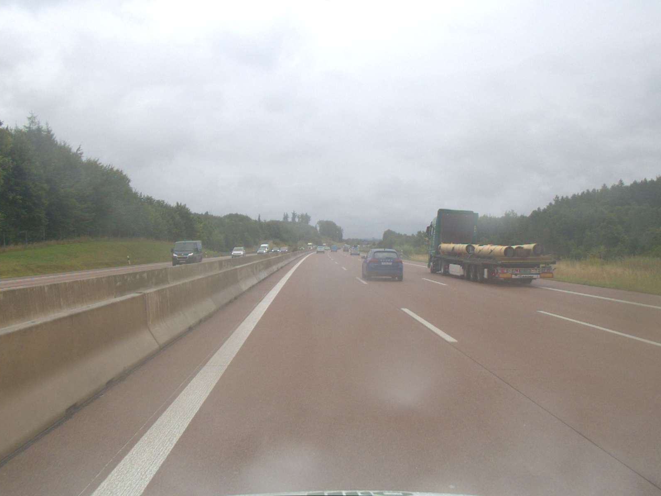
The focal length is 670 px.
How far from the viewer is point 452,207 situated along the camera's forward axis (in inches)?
1632

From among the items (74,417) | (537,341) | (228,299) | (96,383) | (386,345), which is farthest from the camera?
(228,299)

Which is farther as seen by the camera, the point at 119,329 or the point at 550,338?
the point at 550,338

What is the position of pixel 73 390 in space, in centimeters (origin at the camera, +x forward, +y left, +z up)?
(613, 236, -125)

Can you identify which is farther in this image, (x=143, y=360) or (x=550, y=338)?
(x=550, y=338)

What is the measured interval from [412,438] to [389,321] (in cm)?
864

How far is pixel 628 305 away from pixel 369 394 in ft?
47.8

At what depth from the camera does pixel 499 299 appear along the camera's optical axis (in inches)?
808

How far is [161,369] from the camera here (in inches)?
323

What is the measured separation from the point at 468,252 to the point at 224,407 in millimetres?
29022

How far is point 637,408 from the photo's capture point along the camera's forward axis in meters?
6.64

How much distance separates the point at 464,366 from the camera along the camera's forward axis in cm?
879

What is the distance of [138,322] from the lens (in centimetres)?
895

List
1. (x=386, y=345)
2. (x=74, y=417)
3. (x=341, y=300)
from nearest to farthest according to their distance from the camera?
1. (x=74, y=417)
2. (x=386, y=345)
3. (x=341, y=300)

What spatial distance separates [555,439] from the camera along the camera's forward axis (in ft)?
18.1

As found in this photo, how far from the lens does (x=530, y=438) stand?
5548mm

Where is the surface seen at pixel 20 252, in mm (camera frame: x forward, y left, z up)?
(70010, 32662, -471)

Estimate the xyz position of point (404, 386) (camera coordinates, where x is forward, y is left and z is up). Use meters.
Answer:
(7.58, -0.84, -1.50)

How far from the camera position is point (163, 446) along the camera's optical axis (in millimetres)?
5147

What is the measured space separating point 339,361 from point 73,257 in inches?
2793

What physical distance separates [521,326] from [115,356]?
8549 millimetres

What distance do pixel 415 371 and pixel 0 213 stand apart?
72783 mm

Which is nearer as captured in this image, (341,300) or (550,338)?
(550,338)
